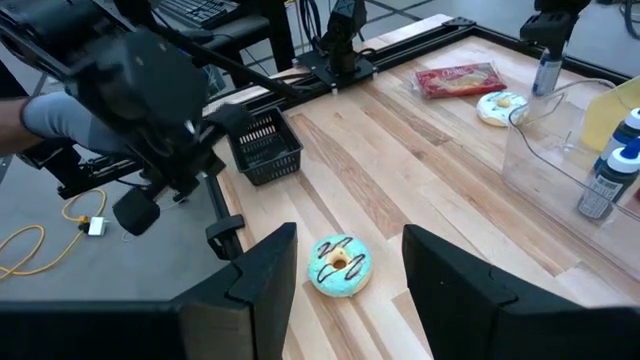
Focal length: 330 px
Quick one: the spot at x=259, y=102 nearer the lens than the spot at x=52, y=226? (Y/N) Y
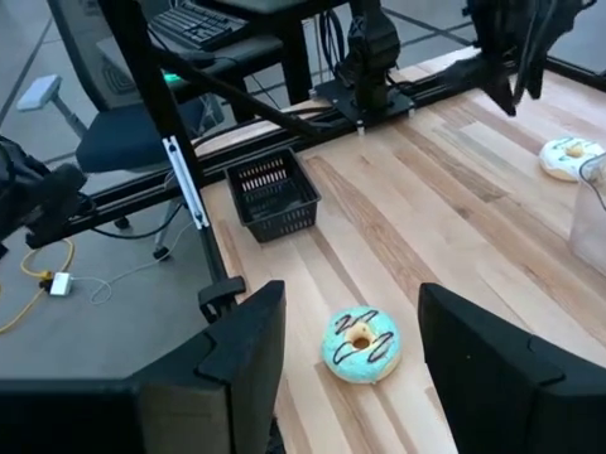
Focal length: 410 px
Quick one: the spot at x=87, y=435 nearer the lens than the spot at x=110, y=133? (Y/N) Y
